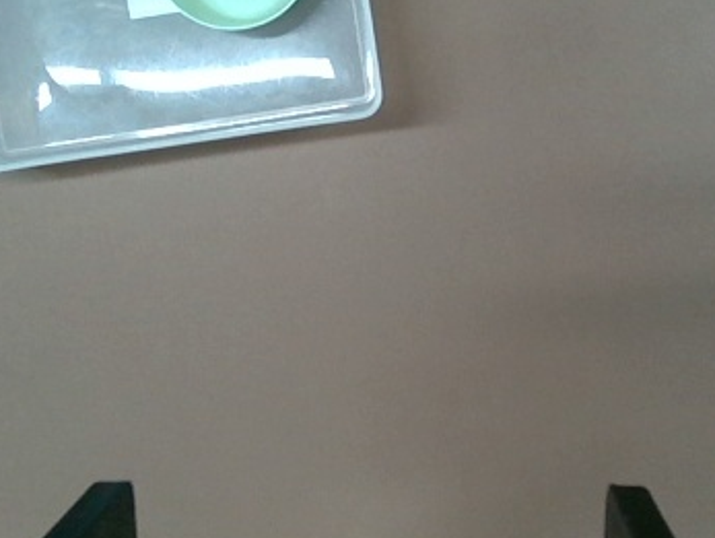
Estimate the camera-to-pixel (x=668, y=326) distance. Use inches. 24.1 inches.
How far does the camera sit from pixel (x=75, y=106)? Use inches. 24.7 inches.
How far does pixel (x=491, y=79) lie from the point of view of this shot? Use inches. 23.3 inches.
